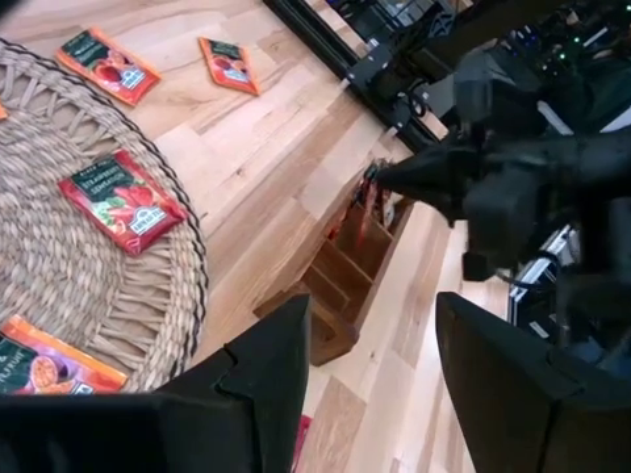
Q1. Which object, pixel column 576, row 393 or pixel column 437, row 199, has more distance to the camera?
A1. Pixel column 437, row 199.

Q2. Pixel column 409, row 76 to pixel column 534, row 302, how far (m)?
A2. 0.461 metres.

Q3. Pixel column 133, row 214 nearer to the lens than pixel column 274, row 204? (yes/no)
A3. Yes.

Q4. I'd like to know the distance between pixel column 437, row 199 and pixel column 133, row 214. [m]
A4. 0.243 metres.

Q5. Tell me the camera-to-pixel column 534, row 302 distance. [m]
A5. 0.755 metres.

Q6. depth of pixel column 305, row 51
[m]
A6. 0.666 metres.

